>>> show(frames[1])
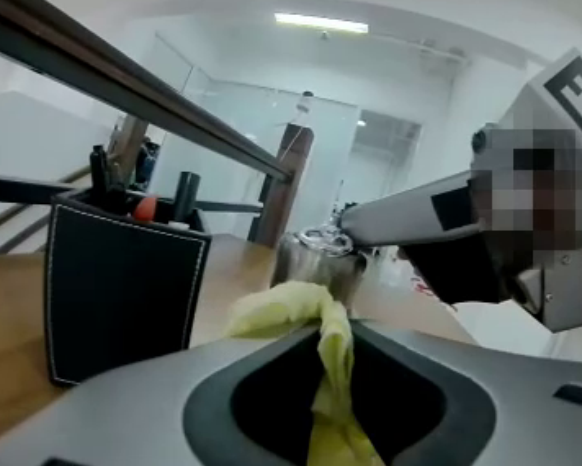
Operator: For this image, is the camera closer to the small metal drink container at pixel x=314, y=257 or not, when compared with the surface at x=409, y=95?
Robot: yep
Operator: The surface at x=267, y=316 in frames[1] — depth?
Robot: Close to 0.11 m.
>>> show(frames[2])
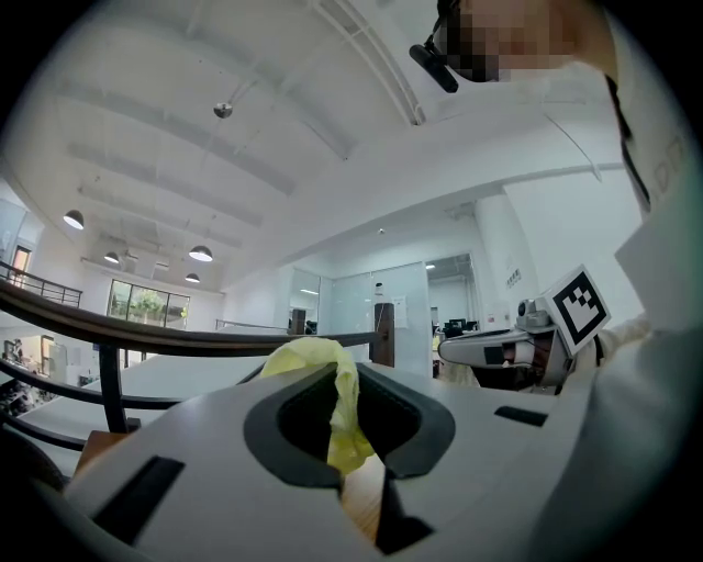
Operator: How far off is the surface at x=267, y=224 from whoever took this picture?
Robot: About 3.62 m.
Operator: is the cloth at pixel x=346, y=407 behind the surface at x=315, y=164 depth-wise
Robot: nope
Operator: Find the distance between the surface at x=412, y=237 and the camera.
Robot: Somewhere near 3.51 m.
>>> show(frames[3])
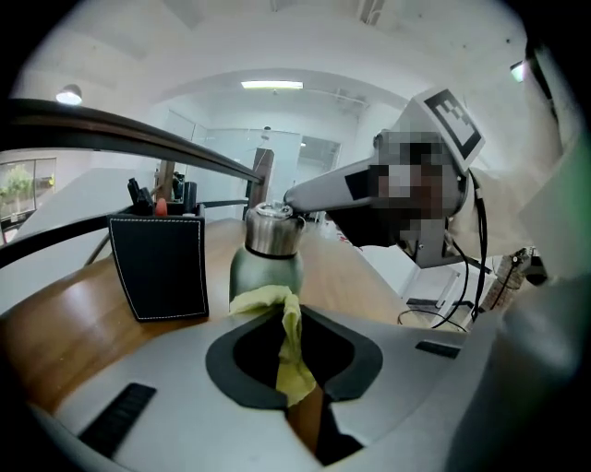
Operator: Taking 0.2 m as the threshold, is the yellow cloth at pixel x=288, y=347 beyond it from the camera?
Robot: nope
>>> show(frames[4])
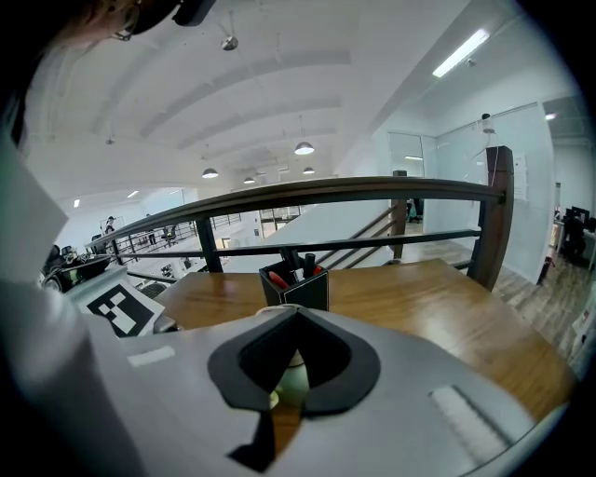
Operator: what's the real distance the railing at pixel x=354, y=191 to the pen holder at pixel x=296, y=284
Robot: Roughly 0.38 m in a straight line.
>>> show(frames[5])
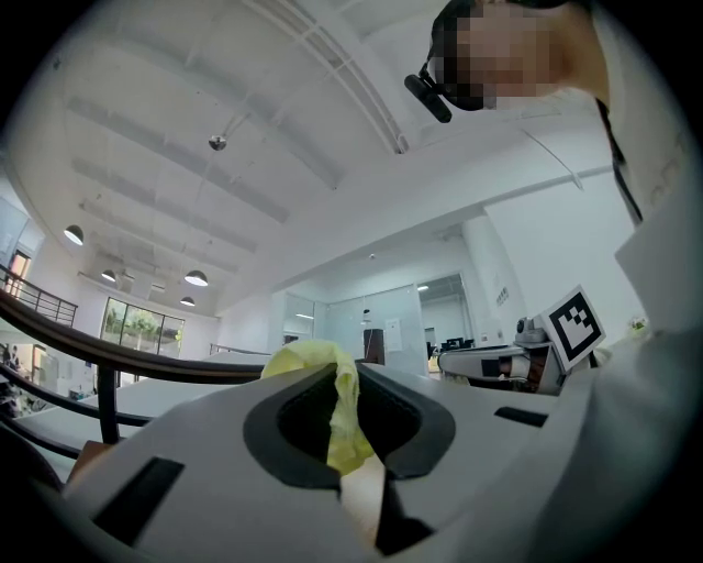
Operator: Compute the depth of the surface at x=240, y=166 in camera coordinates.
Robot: 2.20 m from the camera.
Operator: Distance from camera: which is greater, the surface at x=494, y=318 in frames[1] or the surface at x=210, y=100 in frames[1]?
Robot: The surface at x=210, y=100 in frames[1].
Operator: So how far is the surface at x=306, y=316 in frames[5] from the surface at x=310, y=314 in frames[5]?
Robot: About 0.16 m.
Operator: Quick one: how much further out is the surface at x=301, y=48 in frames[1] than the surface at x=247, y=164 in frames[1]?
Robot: Approximately 2.22 m.
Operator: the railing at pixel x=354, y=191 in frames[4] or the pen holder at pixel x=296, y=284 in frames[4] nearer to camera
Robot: Closer: the pen holder
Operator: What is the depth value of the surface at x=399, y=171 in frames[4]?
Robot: I'd estimate 1.55 m.
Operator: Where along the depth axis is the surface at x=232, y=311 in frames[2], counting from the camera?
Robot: It's 4.71 m away.
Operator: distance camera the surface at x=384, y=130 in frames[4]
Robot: 2.21 m, roughly.
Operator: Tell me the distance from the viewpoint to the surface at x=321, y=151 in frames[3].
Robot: The depth is 3.73 m.
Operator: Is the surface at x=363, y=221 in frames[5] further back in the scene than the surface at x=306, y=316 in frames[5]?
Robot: nope
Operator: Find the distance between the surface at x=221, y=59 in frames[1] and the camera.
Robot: About 3.47 m.
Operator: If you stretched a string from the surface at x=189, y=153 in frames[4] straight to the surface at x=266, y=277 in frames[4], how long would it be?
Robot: Straight line: 6.47 m.
